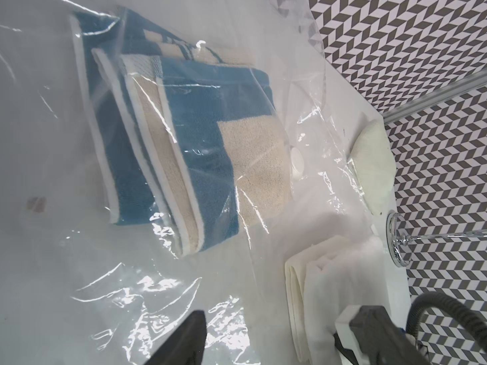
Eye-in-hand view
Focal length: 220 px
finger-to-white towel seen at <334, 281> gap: 24.4 cm
